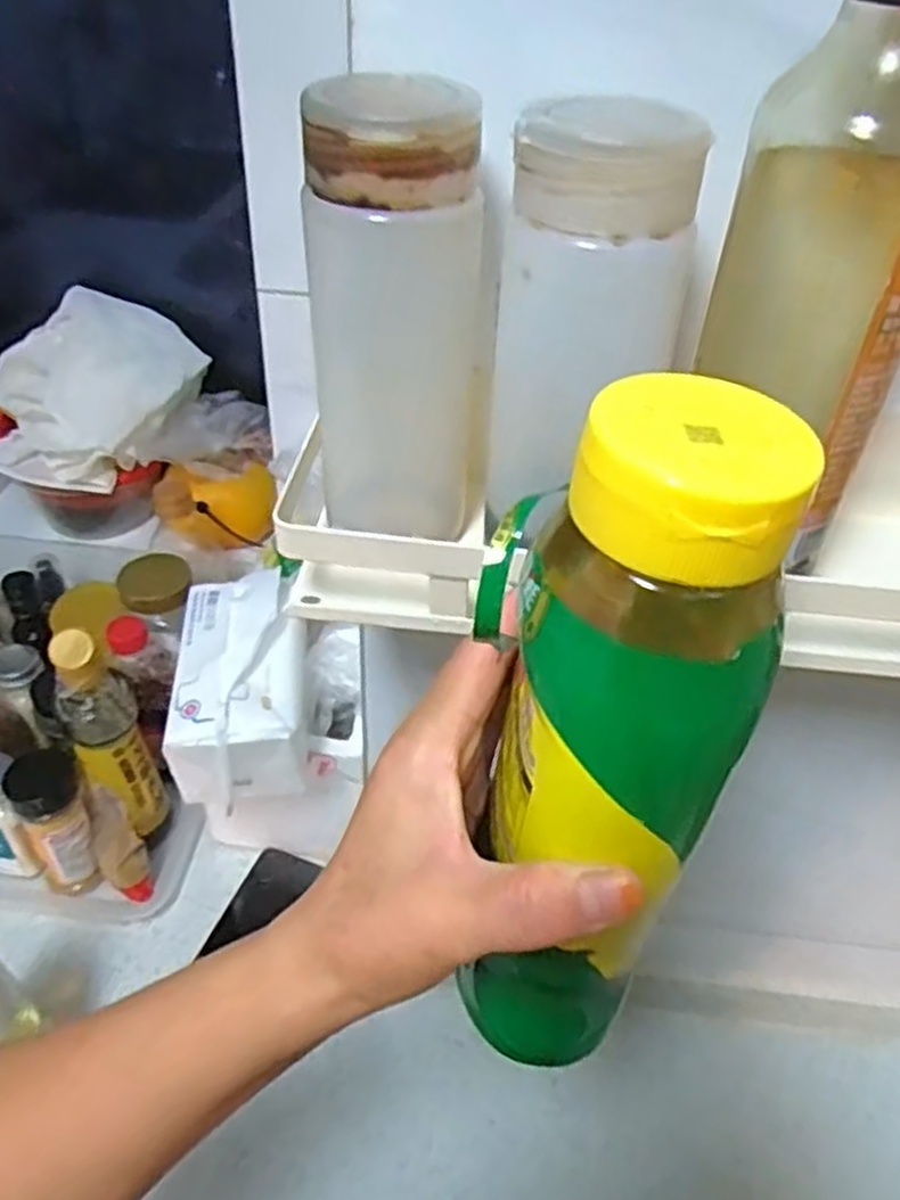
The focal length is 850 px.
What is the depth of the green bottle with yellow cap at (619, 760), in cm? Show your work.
Endpoints: (685, 374), (530, 1067)
Actual size ≈ 20.5 cm
Size in the image = √((685 − 530)² + (1067 − 374)²) = 710 px
Depth = focal length × actual size ÷ size in the image = 850 × 20.5 ÷ 710 = 24.5 cm
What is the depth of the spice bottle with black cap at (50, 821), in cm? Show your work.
Endpoints: (31, 751), (78, 894)
Actual size ≈ 12.6 cm
Size in the image = √((78 − 31)² + (894 − 751)²) = 151 px
Depth = focal length × actual size ÷ size in the image = 850 × 12.6 ÷ 151 = 70.9 cm
